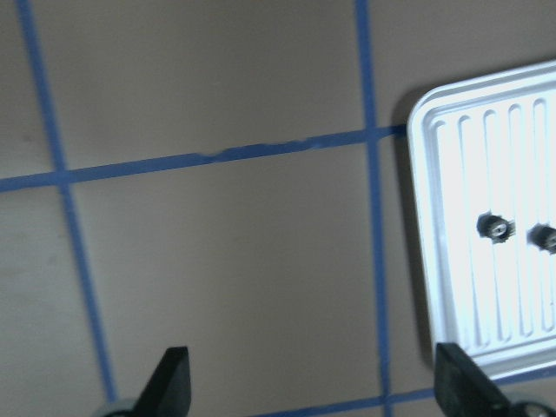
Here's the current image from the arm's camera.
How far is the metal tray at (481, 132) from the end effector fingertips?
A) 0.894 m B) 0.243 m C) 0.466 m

B)

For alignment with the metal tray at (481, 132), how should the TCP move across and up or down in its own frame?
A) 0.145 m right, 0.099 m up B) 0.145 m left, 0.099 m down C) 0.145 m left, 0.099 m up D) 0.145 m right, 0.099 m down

A)

